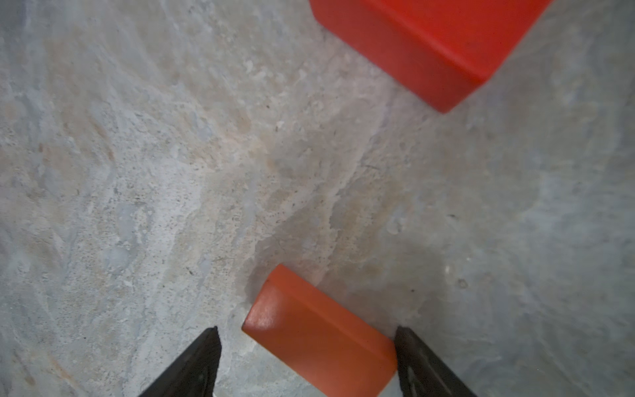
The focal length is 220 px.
1. Can you tell how far pixel (x=205, y=18) is from the camera (metres)?
Depth: 0.097 meters.
2. which one is more distant pixel (x=154, y=231) or pixel (x=564, y=206)
Pixel (x=154, y=231) is the more distant one.
3. For this image, is pixel (x=281, y=250) less than 0.07 meters away from the camera? (Y/N)
N.
4. How far is pixel (x=327, y=130) from me, looking through this camera (metres)?
That's 0.091 meters.
5. Which is closer: pixel (x=187, y=263), pixel (x=442, y=239)?
Pixel (x=442, y=239), it seems.
6. how far pixel (x=205, y=18) from pixel (x=187, y=263)
Measure in metres.
0.109 meters or so.
